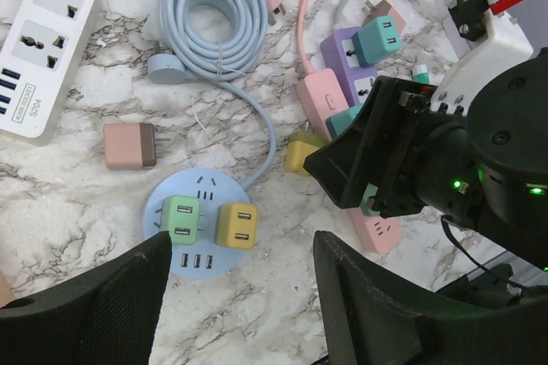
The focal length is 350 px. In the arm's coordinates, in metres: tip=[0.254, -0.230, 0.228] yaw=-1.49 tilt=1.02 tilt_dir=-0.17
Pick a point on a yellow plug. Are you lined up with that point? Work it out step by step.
Yellow plug: pixel (238, 215)
Spot straight below the gripper: (180, 232)
Gap right in the picture: about 0.049 m
Gap up in the picture: about 0.016 m
Picture right, in the arm's axes = (cos(yaw), sin(yaw)) = (cos(-1.49), sin(-1.49)) = (0.081, -0.997)
Picture up, in the arm's axes = (-sin(yaw), cos(yaw)) = (0.997, 0.081)
Move = gap right * picture right + gap up * picture up = 0.049 * (0.081, -0.997) + 0.016 * (0.997, 0.081) = (0.020, -0.048) m
Target = tip + move = (0.254, -0.230) + (0.020, -0.048) = (0.274, -0.278) m
Distance to move = sqrt(0.020^2 + (-0.048)^2) = 0.052 m
Lined up (within 0.02 m)? 0.052 >= 0.02, so no
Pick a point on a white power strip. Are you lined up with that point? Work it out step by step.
White power strip: pixel (21, 106)
Spot straight below the gripper: (180, 232)
Gap right in the picture: about -0.124 m
Gap up in the picture: about 0.102 m
Picture right, in the arm's axes = (cos(yaw), sin(yaw)) = (cos(-1.49), sin(-1.49)) = (0.081, -0.997)
Picture up, in the arm's axes = (-sin(yaw), cos(yaw)) = (0.997, 0.081)
Move = gap right * picture right + gap up * picture up = -0.124 * (0.081, -0.997) + 0.102 * (0.997, 0.081) = (0.092, 0.132) m
Target = tip + move = (0.254, -0.230) + (0.092, 0.132) = (0.346, -0.098) m
Distance to move = sqrt(0.092^2 + 0.132^2) = 0.161 m
Lined up (within 0.02 m)? 0.161 >= 0.02, so no
